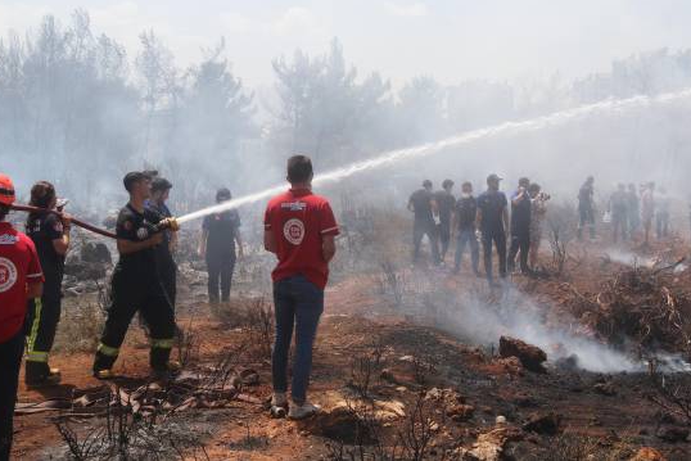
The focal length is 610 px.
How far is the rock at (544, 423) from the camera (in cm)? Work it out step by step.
Edges: (523, 425), (561, 426)
Actual size ≈ 27.1 cm
Size in pixels = √((561 - 523)² + (426 - 425)²) = 38 px
Depth = focal length · actual size / size in pixels = 610 · 27.1 / 38 = 435.0 cm
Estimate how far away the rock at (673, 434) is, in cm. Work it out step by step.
Edges: (657, 435), (689, 435)
Actual size ≈ 22.7 cm
Size in pixels = 689 - 657 = 32 px
Depth = focal length · actual size / size in pixels = 610 · 22.7 / 32 = 432.7 cm
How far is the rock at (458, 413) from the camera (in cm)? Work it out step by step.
Edges: (446, 413), (473, 413)
Actual size ≈ 20.3 cm
Size in pixels = 473 - 446 = 27 px
Depth = focal length · actual size / size in pixels = 610 · 20.3 / 27 = 458.6 cm
